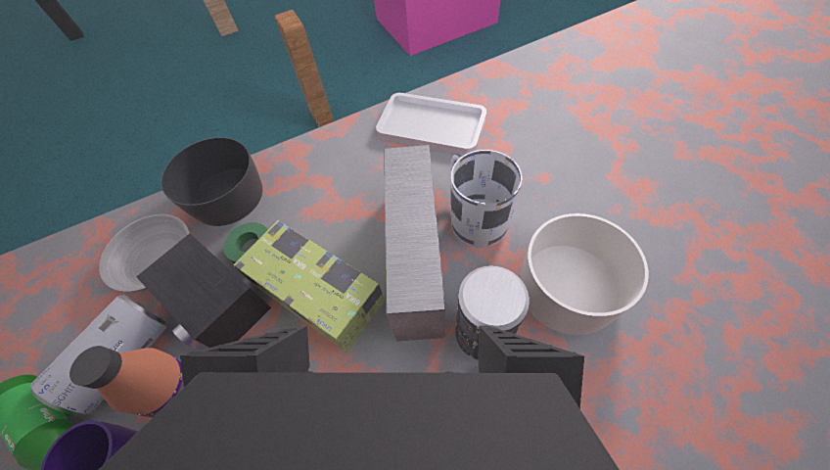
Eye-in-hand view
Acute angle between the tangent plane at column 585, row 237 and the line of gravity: 2 deg
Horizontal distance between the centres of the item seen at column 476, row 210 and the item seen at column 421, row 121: 20.7 cm
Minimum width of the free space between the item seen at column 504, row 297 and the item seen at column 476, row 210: 8.5 cm
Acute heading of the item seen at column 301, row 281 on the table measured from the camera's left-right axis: 34 deg
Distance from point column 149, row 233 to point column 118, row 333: 17.8 cm
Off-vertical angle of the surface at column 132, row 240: 40 deg
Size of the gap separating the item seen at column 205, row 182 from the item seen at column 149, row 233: 1.2 cm
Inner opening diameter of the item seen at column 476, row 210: 8.1 cm
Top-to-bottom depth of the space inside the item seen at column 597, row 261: 6.8 cm
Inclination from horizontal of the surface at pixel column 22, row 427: 8 deg
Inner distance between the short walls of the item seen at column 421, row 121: 15.5 cm
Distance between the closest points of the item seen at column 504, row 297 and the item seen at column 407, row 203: 1.3 cm
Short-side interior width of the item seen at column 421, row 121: 8.8 cm
